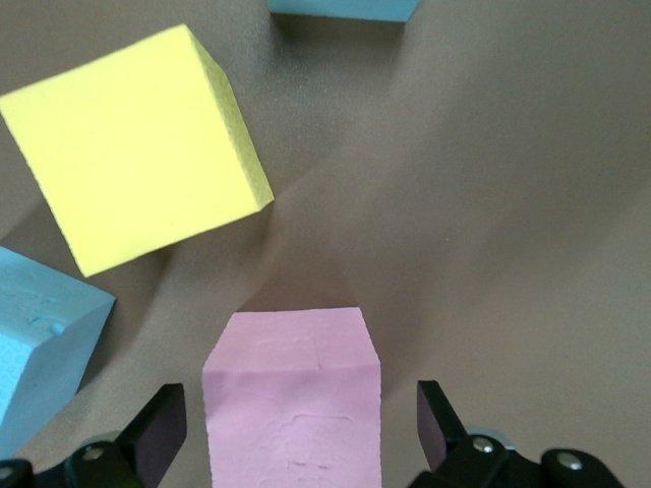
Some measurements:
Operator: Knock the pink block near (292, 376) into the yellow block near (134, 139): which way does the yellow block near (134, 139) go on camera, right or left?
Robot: Left
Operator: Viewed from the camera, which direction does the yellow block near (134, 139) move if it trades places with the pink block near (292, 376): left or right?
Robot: Right
